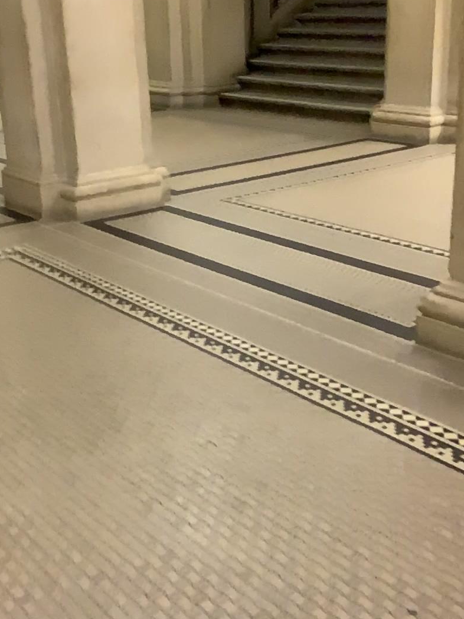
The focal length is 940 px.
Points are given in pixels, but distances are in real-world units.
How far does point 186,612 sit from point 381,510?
713mm

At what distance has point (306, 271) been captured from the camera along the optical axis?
16.1 ft

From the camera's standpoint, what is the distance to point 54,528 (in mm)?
2692

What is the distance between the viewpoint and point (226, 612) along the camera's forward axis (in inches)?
90.7

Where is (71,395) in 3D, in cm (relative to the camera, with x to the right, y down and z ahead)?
(-61, 33, 357)

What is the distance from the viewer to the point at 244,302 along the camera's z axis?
14.8ft

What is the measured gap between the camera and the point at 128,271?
4.97 meters

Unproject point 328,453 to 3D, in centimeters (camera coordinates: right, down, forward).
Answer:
(32, 47, 309)

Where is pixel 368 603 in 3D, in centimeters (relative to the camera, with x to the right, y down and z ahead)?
(34, 73, 232)

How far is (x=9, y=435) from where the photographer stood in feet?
10.7

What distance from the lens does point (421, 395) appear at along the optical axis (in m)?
3.47

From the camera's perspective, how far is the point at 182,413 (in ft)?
11.2

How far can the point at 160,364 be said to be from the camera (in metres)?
3.83
